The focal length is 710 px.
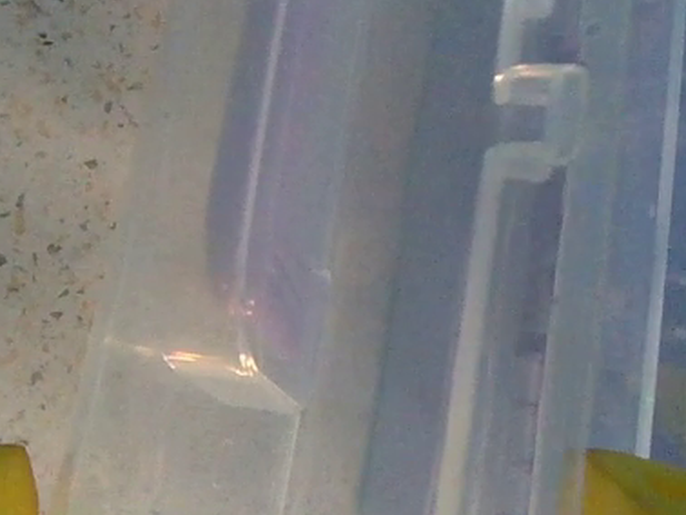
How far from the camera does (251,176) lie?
0.216 meters

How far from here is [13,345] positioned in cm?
16.0

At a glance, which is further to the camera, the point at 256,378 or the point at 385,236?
the point at 385,236

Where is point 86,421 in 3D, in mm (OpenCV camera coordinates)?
(-65, 41, 175)

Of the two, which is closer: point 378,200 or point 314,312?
point 314,312

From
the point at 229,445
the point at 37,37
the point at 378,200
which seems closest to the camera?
the point at 37,37

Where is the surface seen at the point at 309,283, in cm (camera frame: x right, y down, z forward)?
(-1.2, 0.9, 23.7)

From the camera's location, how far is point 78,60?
0.557 ft

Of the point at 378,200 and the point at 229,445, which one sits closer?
the point at 229,445

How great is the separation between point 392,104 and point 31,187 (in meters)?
0.149

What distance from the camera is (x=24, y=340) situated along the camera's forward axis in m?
0.162

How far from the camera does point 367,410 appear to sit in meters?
0.262

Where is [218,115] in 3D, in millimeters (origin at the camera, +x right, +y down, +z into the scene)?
(-37, -42, 205)

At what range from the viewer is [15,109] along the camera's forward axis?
158 millimetres

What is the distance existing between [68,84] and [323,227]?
101mm

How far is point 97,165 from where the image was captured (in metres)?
0.175

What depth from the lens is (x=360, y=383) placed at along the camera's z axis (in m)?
0.259

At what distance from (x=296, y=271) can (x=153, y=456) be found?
0.243ft

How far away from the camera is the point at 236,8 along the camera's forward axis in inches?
8.25

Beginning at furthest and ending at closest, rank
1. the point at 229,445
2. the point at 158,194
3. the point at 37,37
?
1. the point at 229,445
2. the point at 158,194
3. the point at 37,37

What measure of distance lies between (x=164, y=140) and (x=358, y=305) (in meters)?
0.100

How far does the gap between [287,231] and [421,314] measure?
8.4cm

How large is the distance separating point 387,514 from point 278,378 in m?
0.084
